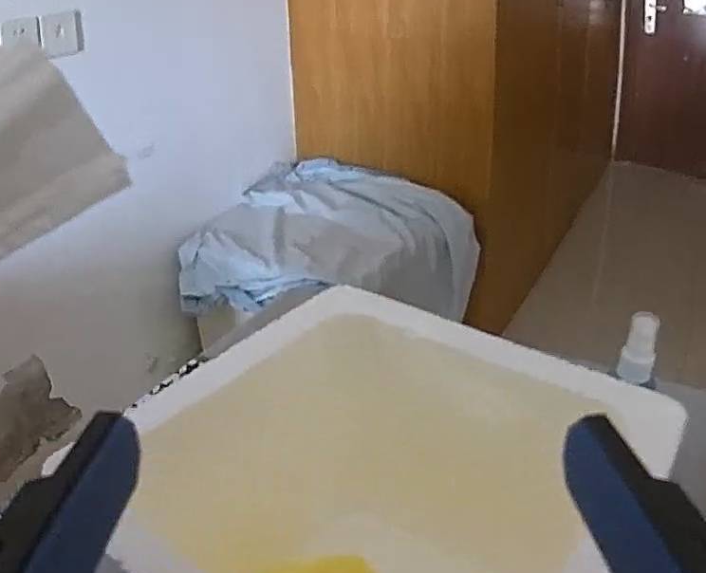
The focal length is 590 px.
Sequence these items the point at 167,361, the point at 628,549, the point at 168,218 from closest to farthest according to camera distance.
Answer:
1. the point at 628,549
2. the point at 168,218
3. the point at 167,361

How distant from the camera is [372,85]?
1.444 metres

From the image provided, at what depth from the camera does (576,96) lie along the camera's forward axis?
2.156 meters

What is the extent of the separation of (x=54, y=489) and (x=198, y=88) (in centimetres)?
134.1

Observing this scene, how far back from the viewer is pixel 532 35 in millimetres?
1466

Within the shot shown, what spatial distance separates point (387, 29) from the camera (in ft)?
4.431

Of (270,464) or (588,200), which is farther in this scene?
(588,200)

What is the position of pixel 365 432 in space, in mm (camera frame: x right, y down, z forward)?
(7, 74, 289)

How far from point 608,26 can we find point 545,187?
1.454m

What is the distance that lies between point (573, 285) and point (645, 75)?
1953 mm

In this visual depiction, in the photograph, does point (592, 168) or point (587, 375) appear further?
point (592, 168)

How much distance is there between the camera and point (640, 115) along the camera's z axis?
3.290m

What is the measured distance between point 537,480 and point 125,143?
1.140 m

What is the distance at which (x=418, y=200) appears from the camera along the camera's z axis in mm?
1405

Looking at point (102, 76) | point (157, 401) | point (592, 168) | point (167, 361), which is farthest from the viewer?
point (592, 168)

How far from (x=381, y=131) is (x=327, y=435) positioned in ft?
4.283

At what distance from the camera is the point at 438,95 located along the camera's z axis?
1.358 metres

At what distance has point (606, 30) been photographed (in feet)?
8.736

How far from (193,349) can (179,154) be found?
518 mm

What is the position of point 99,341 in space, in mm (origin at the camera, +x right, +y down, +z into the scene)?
(-571, 130, 1221)

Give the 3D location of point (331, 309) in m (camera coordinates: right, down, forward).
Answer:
(-0.010, 0.011, 0.277)

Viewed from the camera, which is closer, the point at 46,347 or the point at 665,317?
the point at 46,347

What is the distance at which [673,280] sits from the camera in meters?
2.126
